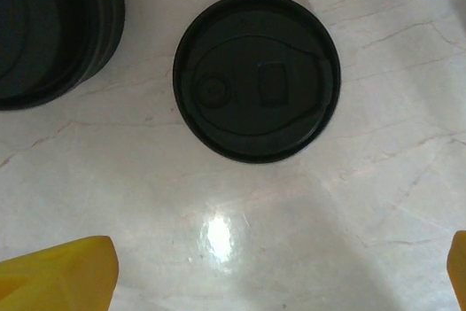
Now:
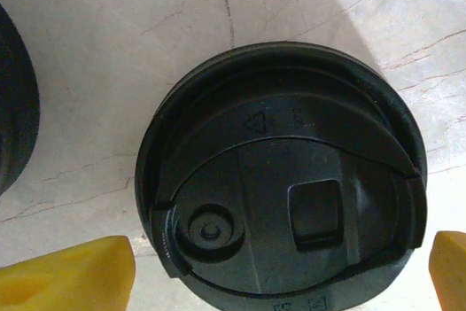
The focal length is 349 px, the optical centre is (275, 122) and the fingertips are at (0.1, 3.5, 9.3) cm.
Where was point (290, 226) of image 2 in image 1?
[258, 89]
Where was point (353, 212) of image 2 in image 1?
[293, 84]
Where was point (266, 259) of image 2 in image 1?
[244, 109]
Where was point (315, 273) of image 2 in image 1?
[272, 122]
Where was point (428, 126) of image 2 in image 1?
[344, 49]
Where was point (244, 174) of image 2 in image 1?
[233, 56]
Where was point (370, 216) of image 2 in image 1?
[302, 88]
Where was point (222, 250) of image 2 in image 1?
[219, 102]
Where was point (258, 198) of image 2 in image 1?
[240, 70]
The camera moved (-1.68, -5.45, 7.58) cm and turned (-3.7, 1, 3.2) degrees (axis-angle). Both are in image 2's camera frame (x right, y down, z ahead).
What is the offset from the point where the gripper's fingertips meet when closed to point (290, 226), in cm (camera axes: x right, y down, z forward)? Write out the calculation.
Match in image 1: (258, 89)
Lens distortion: small
With the camera's turn undone = (258, 89) rotated by (3.7, -1, -3.2) degrees = (249, 67)
Parallax in y = 67 - 226 = -159 px
Pixels from centre = 67 - 122 = -55 px
Depth = (focal length · move down - pixels from centre · move ahead) / parallax = (349 · (-5.45) - (-55) · 7.58) / (-159) = (-1902.05 - (-416.9)) / (-159) = -1485.15 / (-159) = 9.3 cm
Right of the camera = (x - centre x) · depth / focal length = (290 - 275) · 9.3 / 349 = 0.4 cm
Down from the camera = (y - centre y) · depth / focal length = (226 - 122) · 9.3 / 349 = 2.8 cm
Offset = (right, down, depth) - fingertips = (0.4, 2.8, 9.3) - (0.1, 3.5, 9.3) = (0.3, -0.7, 0.0) cm
Would the fingertips close on that exact spot? yes
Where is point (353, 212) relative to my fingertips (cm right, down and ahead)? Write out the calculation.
Match in image 1: (293, 84)
Lens distortion: small
With the camera's turn undone = (293, 84) rotated by (3.7, -1, -3.2) degrees = (284, 60)
Parallax in y = 60 - 212 = -152 px
Pixels from centre = 60 - 122 = -62 px
Depth = (focal length · move down - pixels from centre · move ahead) / parallax = (349 · (-5.45) - (-62) · 7.58) / (-152) = (-1902.05 - (-469.96)) / (-152) = -1432.09 / (-152) = 9.4 cm
Right of the camera = (x - centre x) · depth / focal length = (353 - 275) · 9.4 / 349 = 2.1 cm
Down from the camera = (y - centre y) · depth / focal length = (212 - 122) · 9.4 / 349 = 2.4 cm
Offset = (right, down, depth) - fingertips = (2.1, 2.4, 9.4) - (0.1, 3.5, 9.3) = (2.0, -1.1, 0.1) cm
Would the fingertips close on that exact spot? maybe
